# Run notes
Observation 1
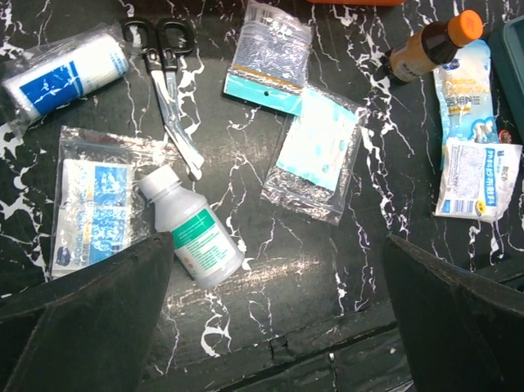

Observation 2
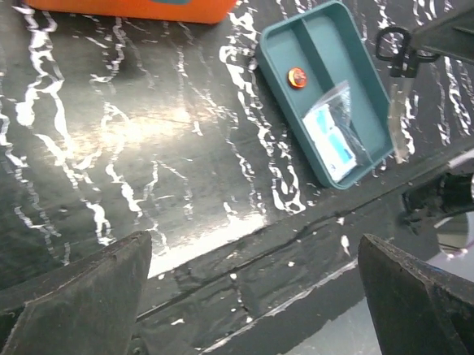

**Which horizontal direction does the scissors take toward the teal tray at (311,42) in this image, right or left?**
Left

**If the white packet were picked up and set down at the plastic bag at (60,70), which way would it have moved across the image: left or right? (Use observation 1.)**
Left

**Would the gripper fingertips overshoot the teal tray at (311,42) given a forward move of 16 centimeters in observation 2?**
No

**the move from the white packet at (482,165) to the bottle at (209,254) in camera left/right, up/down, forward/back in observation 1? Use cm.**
Left by 29.3 centimeters, then down by 8.3 centimeters, then back by 14.7 centimeters

